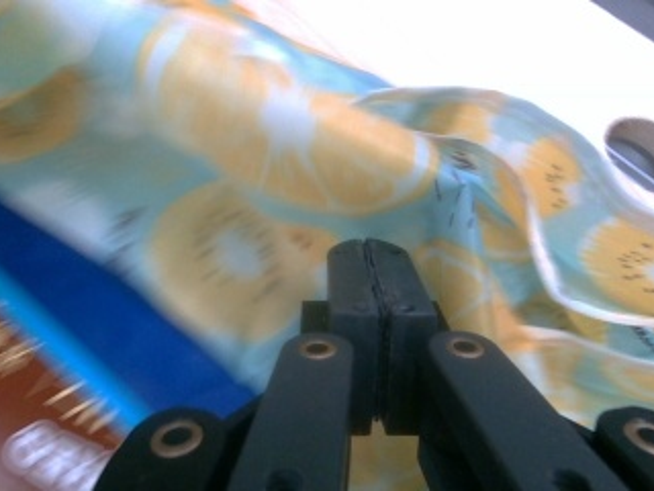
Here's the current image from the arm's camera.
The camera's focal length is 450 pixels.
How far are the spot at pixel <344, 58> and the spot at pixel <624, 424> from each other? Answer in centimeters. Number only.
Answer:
24.0
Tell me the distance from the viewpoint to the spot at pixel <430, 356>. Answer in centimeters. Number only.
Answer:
6.7
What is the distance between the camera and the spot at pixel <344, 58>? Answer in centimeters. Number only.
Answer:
25.5
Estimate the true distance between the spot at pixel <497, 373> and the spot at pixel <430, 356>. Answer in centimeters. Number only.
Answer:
1.0
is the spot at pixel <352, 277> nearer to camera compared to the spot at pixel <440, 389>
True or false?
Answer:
false
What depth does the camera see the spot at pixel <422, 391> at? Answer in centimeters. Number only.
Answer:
7.4
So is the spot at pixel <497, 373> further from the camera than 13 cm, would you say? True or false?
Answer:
false
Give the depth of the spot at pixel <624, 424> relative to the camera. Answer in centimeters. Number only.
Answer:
5.6
